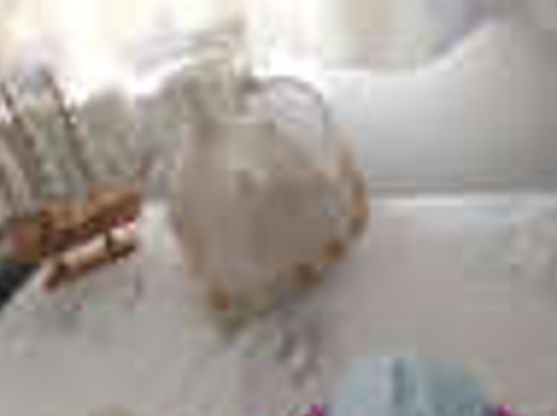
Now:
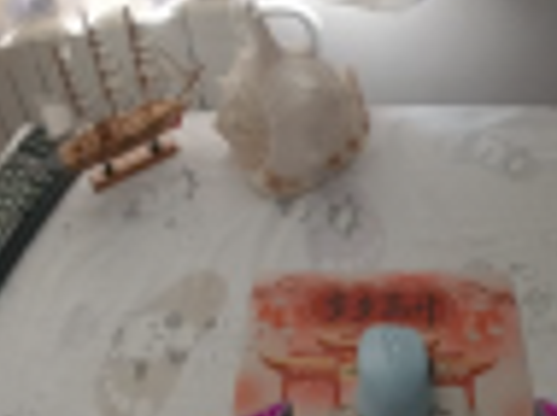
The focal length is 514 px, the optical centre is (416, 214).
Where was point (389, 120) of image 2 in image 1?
[396, 214]
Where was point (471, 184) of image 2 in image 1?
[492, 308]
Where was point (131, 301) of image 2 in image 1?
out of view
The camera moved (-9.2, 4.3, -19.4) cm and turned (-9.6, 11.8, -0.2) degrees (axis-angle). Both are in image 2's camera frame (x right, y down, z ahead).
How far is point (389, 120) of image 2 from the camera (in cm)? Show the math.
In image 1: (396, 214)
Lens distortion: small
Corrected for the turn = (396, 214) rotated by (9.6, -11.8, 0.2) degrees = (286, 125)
Parallax in x = 286 - 389 = -103 px
Pixels from centre = 286 - 416 = -130 px
Depth = (focal length * move right - pixels from centre * move ahead) / parallax = (514 * (-9.2) - (-130) * (-19.4)) / (-103) = (-4728.8 - 2522) / (-103) = -7250.8 / (-103) = 70.4 cm
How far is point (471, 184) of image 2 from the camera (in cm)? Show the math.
In image 1: (492, 308)
Lens distortion: small
Corrected for the turn = (492, 308) rotated by (9.6, -11.8, 0.2) degrees = (385, 220)
Parallax in x = 385 - 471 = -86 px
Pixels from centre = 385 - 416 = -31 px
Depth = (focal length * move right - pixels from centre * move ahead) / parallax = (514 * (-9.2) - (-31) * (-19.4)) / (-86) = (-4728.8 - 601.4) / (-86) = -5330.2 / (-86) = 62.0 cm
